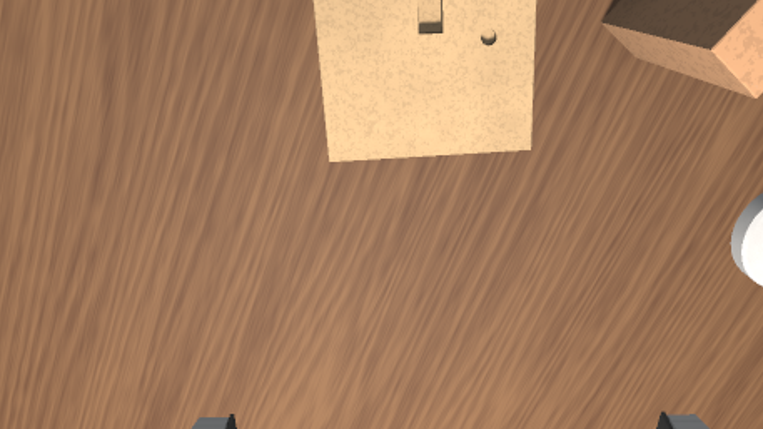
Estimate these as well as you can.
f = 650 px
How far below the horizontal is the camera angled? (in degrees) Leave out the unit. 69
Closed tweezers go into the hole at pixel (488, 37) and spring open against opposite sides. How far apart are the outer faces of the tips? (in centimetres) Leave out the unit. 1.0
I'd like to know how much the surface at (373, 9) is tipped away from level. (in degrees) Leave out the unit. 0
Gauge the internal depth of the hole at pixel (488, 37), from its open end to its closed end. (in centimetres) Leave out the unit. 0.8
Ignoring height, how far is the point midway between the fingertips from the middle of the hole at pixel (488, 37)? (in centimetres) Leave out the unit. 8.1
